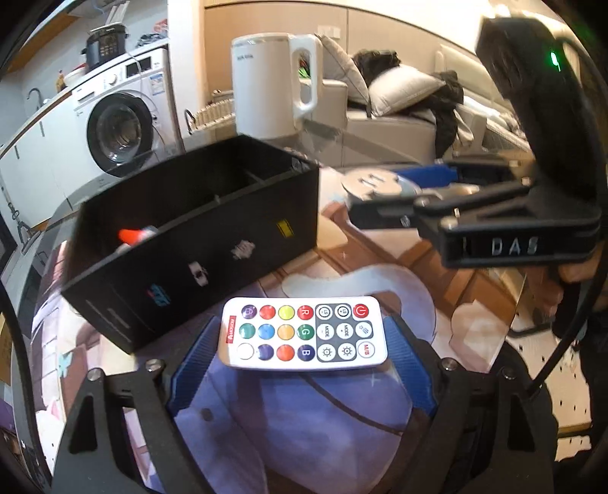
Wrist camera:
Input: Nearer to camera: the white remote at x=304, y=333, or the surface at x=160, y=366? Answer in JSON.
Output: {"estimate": "surface at x=160, y=366"}
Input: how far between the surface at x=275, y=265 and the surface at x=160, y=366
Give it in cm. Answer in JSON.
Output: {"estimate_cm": 11.9}
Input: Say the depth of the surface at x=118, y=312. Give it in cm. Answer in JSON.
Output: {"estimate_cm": 10.3}
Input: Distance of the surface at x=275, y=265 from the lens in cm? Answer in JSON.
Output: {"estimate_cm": 17.7}
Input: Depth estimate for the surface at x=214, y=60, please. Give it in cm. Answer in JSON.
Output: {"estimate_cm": 111.4}
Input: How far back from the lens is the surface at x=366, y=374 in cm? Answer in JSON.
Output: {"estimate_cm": 12.2}
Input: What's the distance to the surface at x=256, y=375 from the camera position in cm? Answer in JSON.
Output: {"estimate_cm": 12.2}
